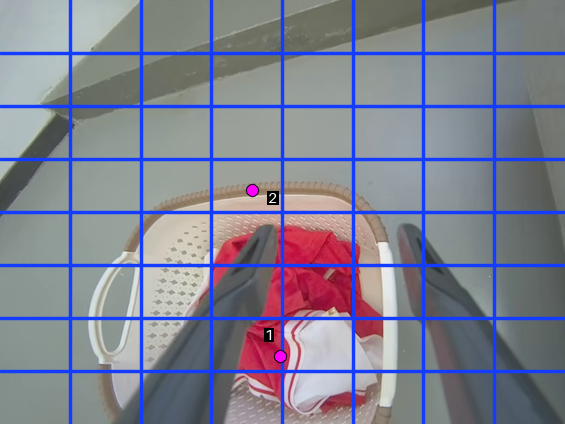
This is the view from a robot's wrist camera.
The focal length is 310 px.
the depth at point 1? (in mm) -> 307 millimeters
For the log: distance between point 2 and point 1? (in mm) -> 170 millimeters
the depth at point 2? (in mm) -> 317 millimeters
